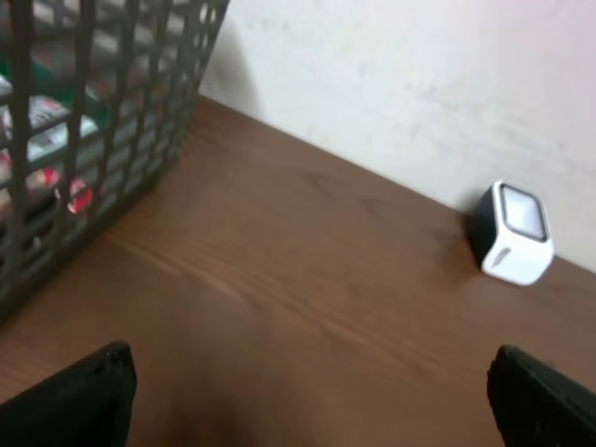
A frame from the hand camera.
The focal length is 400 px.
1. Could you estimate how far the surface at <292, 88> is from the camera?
about 0.600 m
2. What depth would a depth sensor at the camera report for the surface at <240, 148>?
about 0.554 m
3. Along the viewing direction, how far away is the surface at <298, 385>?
about 0.314 m
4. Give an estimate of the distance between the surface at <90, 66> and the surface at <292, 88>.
about 0.429 m
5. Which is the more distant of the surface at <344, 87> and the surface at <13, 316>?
the surface at <344, 87>
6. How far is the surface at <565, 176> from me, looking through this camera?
about 0.580 m
